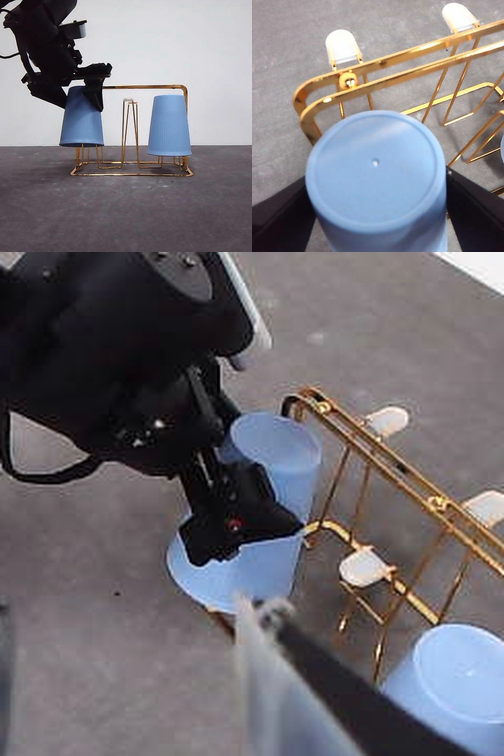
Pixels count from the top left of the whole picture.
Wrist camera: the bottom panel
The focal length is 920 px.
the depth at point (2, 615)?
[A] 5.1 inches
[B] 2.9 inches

A

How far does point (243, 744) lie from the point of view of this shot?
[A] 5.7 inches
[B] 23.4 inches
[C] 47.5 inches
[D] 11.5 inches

B

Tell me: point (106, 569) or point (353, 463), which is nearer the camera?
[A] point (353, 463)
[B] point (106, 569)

B

